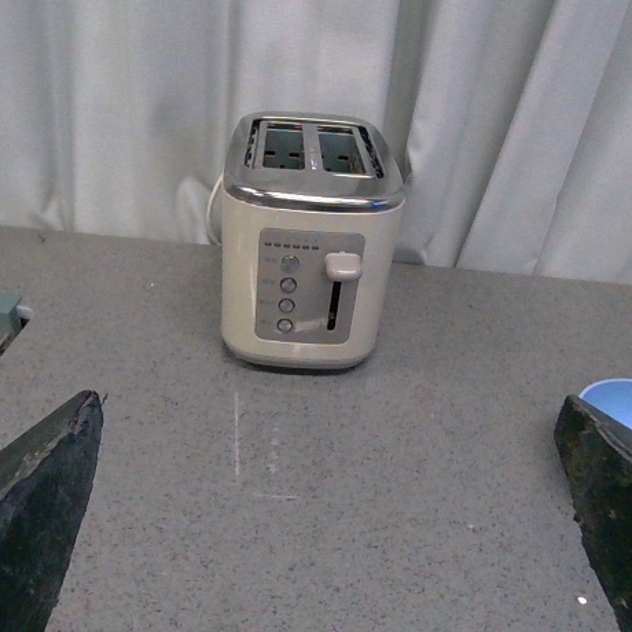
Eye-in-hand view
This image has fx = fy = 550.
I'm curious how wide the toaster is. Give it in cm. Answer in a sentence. To fit around the toaster, the fingers should spread 14.2 cm.
